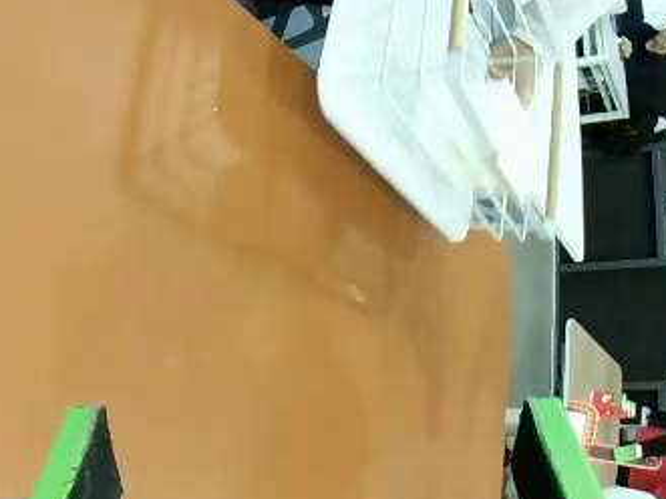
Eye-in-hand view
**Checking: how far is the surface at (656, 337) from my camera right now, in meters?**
about 4.26 m

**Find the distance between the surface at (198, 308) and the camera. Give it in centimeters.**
about 58 cm

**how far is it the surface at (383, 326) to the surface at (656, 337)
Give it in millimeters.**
about 3950 mm

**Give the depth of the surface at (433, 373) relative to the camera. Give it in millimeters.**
about 1001 mm

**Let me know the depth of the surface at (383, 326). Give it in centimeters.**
about 87 cm

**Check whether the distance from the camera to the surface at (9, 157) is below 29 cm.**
no

